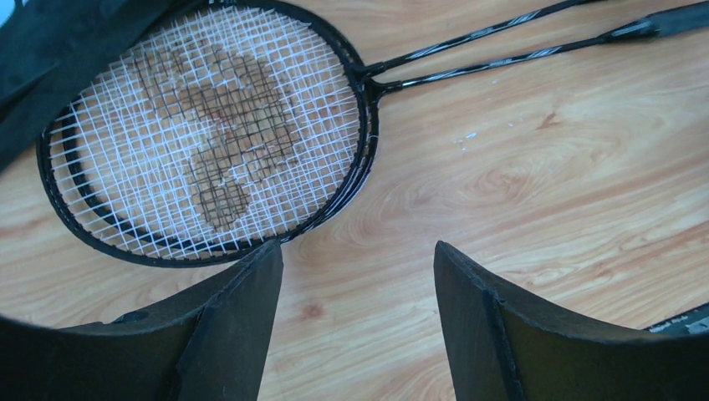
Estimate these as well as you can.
the black handle at (x=680, y=20) left-right offset relative to the gripper: right: 28.2 cm
approach-axis distance from the fingertips to the black handle at (x=680, y=20): 24.5 cm
